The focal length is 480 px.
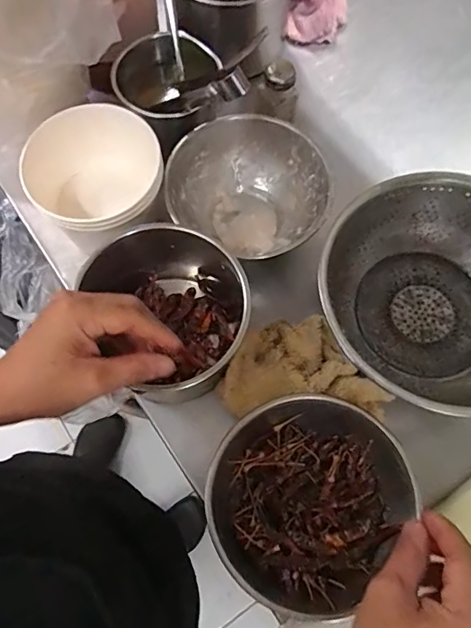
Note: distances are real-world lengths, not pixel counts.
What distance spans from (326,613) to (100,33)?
540 millimetres

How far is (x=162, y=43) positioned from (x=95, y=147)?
15.1 cm

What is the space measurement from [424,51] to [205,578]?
119.6 cm

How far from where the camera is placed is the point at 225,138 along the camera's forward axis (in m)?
0.542

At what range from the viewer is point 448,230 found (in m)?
0.509

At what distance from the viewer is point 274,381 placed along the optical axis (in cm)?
44.7

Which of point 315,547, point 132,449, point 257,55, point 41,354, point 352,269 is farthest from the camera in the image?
point 132,449

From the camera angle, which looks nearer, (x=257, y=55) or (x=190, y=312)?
(x=190, y=312)

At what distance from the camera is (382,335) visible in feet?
1.607

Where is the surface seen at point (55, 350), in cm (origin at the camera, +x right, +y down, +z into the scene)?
(-11.6, 2.4, 30.2)

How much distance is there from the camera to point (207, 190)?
560 millimetres

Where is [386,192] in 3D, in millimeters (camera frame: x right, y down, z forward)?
(144, -115, 473)

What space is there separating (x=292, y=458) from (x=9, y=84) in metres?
0.434

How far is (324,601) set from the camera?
37.5 cm

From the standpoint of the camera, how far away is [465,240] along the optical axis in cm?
50.6

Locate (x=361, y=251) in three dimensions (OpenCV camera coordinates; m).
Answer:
(0.128, -0.062, 0.499)

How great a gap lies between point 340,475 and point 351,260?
0.688 feet

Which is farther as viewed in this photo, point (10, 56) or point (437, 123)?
point (437, 123)

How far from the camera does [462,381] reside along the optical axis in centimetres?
46.9

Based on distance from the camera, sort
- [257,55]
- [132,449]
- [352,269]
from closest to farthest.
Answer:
[352,269] → [257,55] → [132,449]

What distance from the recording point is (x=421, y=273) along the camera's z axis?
0.516 m

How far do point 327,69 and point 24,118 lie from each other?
39.3cm

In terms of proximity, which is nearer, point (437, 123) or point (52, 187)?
point (52, 187)
